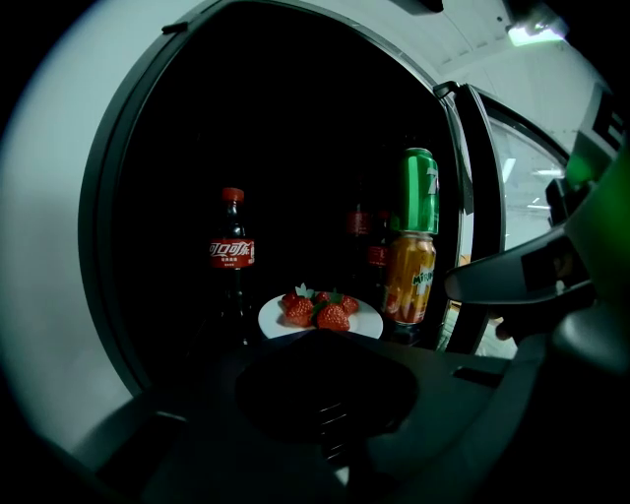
If I'm looking through this camera, how far away is the orange can (m)?
0.155 m.
Is a green can in the frame?
Yes.
Camera-to-pixel (x=422, y=221) range (m)?
0.143 m.
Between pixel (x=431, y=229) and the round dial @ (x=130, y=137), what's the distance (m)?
Not found.
